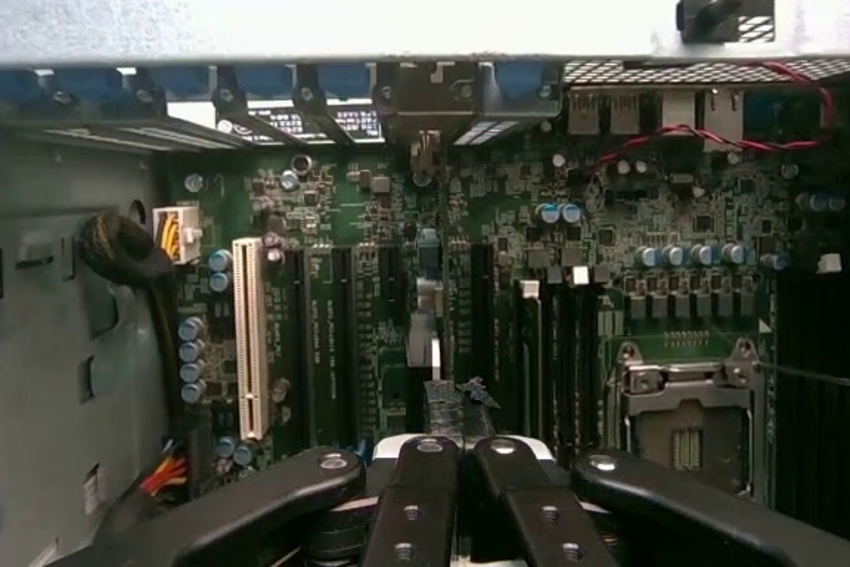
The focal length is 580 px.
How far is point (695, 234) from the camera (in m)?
0.267
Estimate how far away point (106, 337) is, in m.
0.212
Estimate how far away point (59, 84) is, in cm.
13.5
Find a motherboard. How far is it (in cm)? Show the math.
Position in the image: (579, 272)
Edges: (180, 282), (775, 296)
Span in pixels = √((775 - 180)² + (296 - 282)²) = 595 px
True span ≈ 27.3 cm
Depth = focal length × true span / span in pixels = 580 × 27.3 / 595 = 26.6 cm
